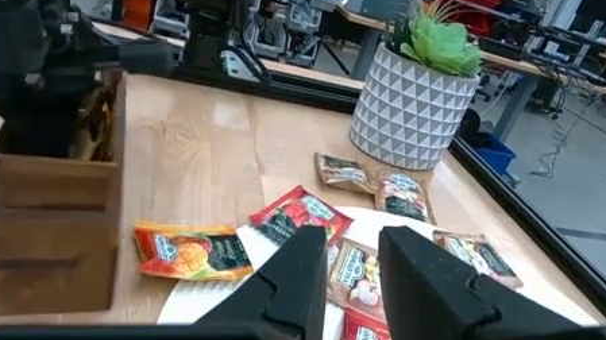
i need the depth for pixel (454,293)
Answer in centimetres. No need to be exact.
It's about 7 centimetres away.
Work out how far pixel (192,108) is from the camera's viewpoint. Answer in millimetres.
Approximately 517 millimetres.
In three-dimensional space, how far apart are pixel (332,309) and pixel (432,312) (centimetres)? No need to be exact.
My estimate is 24 centimetres.
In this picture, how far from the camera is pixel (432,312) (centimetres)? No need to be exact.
About 7 centimetres from the camera.
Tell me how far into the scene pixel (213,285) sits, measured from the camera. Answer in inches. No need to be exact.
About 11 inches.
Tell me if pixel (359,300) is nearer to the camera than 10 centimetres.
No.
